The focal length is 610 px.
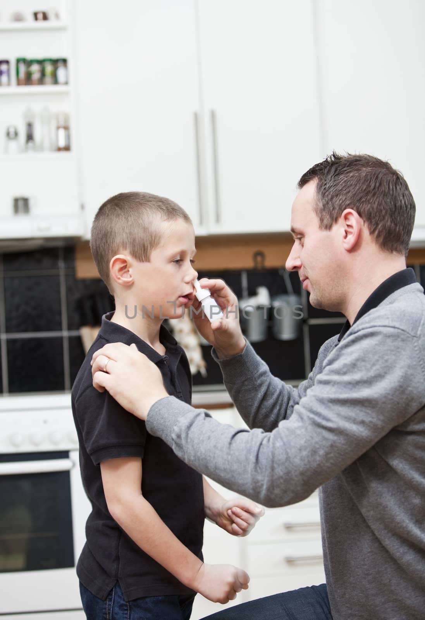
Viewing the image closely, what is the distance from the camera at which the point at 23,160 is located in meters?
2.27

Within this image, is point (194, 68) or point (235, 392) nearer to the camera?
point (235, 392)

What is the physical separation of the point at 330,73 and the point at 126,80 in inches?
30.7

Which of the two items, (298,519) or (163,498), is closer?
(163,498)

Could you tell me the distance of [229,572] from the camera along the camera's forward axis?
894 mm

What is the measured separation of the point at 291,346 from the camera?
266cm

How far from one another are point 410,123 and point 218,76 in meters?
0.76

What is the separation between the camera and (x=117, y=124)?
2273 mm

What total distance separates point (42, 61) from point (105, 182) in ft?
1.74

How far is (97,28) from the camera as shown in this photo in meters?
2.27

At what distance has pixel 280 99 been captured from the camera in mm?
2301

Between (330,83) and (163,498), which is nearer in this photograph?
(163,498)

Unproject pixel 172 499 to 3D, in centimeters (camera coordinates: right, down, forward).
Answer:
(-6, 30, 97)

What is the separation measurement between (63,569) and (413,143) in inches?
78.1

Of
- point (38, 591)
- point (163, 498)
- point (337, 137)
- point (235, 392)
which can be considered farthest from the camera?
point (337, 137)

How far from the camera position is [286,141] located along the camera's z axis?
230 centimetres

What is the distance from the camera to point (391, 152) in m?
2.35

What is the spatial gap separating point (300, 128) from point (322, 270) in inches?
57.0

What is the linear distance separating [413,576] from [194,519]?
1.13 ft

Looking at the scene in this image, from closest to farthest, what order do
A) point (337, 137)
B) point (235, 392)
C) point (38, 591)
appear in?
point (235, 392) → point (38, 591) → point (337, 137)

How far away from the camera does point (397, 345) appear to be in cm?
79

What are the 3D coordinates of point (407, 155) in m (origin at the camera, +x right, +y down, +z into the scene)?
(0.76, -0.60, 2.36)

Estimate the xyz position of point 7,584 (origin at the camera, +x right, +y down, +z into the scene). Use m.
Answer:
(-0.66, 0.88, 1.95)
